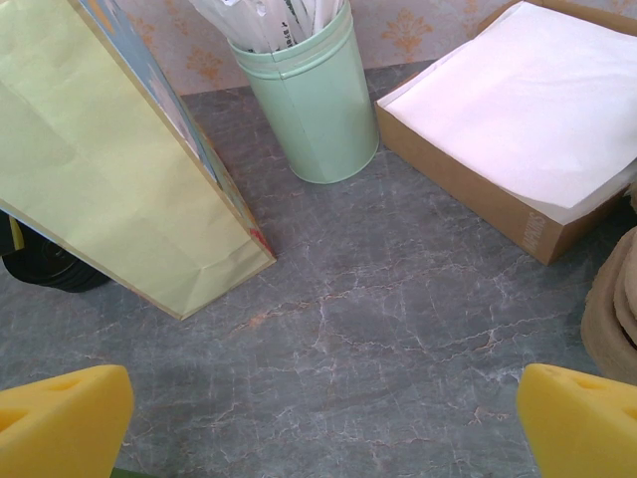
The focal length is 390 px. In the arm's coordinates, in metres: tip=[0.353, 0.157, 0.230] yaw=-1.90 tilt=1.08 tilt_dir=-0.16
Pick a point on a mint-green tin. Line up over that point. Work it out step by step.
Mint-green tin: pixel (314, 100)
Going straight down, the gripper lands at: (416, 458)
Gap right in the picture ≈ -0.040 m
Gap up in the picture ≈ 0.256 m
Picture right, in the arm's axes = (cos(yaw), sin(yaw)) = (cos(-1.90), sin(-1.90)) = (-0.323, -0.946)
Picture up, in the arm's axes = (-sin(yaw), cos(yaw)) = (0.946, -0.323)
Move = gap right · picture right + gap up · picture up = -0.040 · (-0.323, -0.946) + 0.256 · (0.946, -0.323) = (0.255, -0.045) m
Goal = tip + move = (0.353, 0.157) + (0.255, -0.045) = (0.608, 0.112) m
Length of the move = √(0.255² + (-0.045)²) = 0.259 m
Lined up before moving (within 0.02 m)? 0.259 ≥ 0.02, so no
